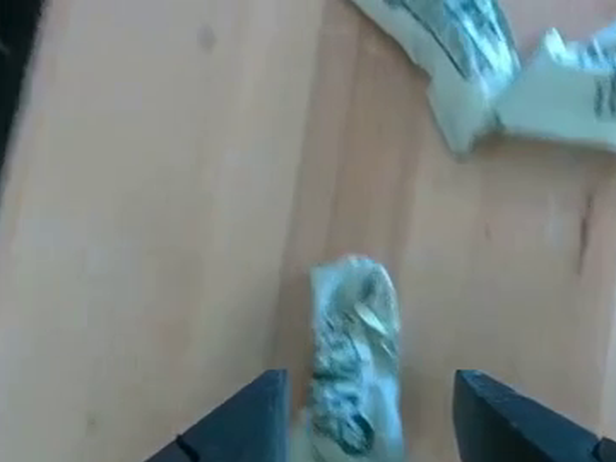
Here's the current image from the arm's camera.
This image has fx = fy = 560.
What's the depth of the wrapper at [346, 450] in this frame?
0.105 metres
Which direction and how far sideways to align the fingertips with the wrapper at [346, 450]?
0.008 metres to the left
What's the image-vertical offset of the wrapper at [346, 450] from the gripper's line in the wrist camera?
0.007 metres down
